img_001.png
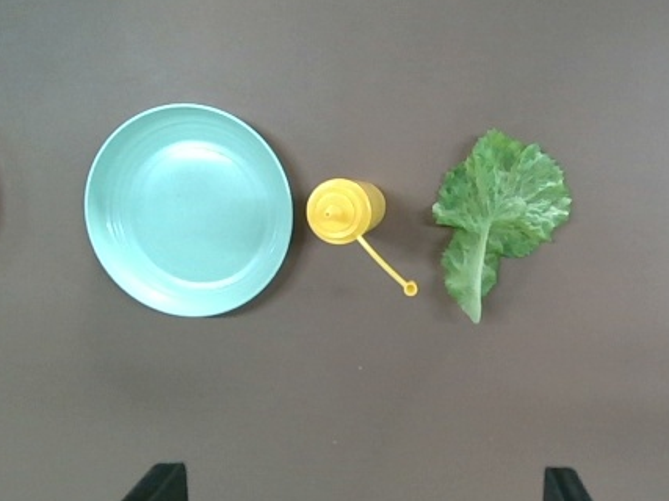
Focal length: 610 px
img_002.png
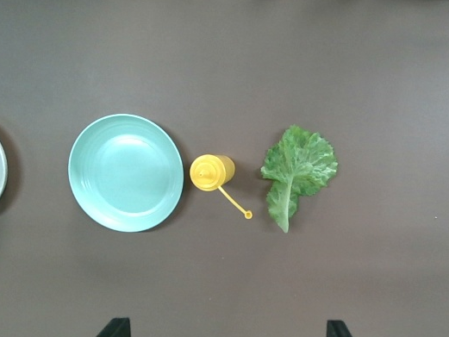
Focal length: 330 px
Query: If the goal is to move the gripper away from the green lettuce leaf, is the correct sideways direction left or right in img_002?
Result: left
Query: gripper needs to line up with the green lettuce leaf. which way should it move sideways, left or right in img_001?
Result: right
